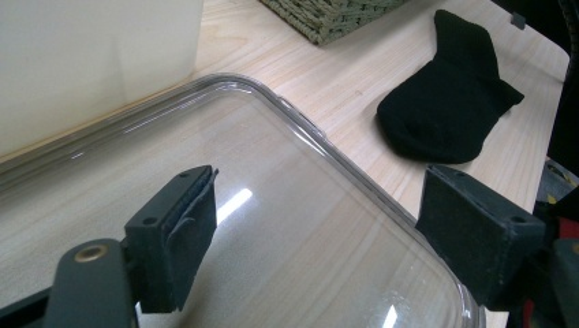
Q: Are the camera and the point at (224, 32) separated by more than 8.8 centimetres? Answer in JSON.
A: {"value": true}
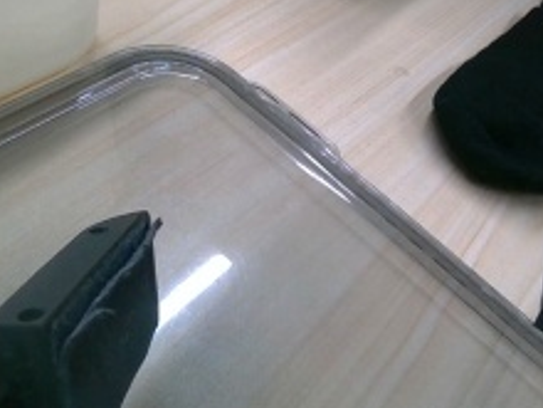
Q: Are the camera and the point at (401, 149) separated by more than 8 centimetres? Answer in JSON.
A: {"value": true}
